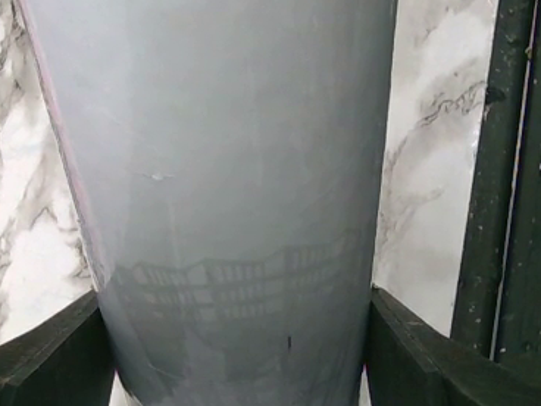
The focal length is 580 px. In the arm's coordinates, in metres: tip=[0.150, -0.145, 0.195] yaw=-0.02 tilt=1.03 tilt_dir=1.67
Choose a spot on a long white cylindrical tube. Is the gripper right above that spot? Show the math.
Long white cylindrical tube: at (209, 9)
Spot straight below the gripper: (242, 303)
Error right in the picture: about 0.014 m (measured parallel to the ground, though from here the point appears left of the landing spot)
Error up in the picture: about 0.037 m
Picture right, in the arm's axes = (cos(yaw), sin(yaw)) = (cos(-0.02), sin(-0.02)) = (1.000, -0.020)
Picture up, in the arm's axes = (-sin(yaw), cos(yaw)) = (0.020, 1.000)
Move = error right * picture right + error up * picture up = 0.014 * (1.000, -0.020) + 0.037 * (0.020, 1.000) = (0.015, 0.037) m
Goal = tip + move = (0.150, -0.145) + (0.015, 0.037) = (0.165, -0.108) m
Length of the move = sqrt(0.015^2 + 0.037^2) = 0.040 m
Lined up (within 0.02 m)? 0.040 >= 0.02, so no
